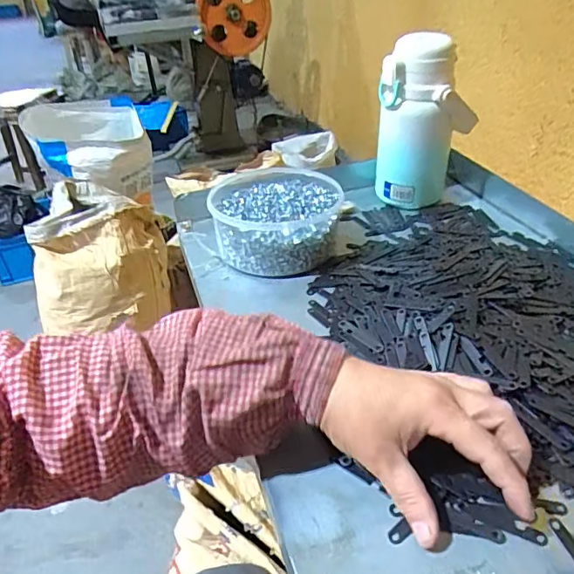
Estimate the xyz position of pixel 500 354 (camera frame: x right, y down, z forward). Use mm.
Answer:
(169, 54, 400)

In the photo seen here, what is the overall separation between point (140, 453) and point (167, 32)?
212.7 centimetres

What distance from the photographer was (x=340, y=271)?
21.35 inches

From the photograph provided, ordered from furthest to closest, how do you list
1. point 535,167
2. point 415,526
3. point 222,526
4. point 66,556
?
point 535,167 > point 66,556 > point 222,526 > point 415,526

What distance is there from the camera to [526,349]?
404mm

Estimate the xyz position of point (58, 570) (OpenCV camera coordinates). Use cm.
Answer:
(-51.3, 63.6, 113.1)

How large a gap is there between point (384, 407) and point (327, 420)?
0.036m

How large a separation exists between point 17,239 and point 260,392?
6.158 ft

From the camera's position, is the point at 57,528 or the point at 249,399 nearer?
the point at 249,399

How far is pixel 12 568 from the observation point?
1.128 m

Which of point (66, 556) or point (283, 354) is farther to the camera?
point (66, 556)

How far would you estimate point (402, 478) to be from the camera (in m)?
0.303

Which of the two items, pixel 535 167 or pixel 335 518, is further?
pixel 535 167

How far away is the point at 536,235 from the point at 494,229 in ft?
0.151

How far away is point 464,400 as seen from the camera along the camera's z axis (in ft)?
1.054

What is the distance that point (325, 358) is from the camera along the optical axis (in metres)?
0.325

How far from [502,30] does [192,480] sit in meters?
1.576

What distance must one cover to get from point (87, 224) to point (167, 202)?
5.000 ft

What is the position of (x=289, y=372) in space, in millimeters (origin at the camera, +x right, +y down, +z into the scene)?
(1, 54, 317)

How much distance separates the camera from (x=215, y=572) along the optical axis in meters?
0.595

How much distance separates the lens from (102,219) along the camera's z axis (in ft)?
3.789

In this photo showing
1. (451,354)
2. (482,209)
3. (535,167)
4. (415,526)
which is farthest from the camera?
(535,167)

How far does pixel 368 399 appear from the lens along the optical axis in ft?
1.015
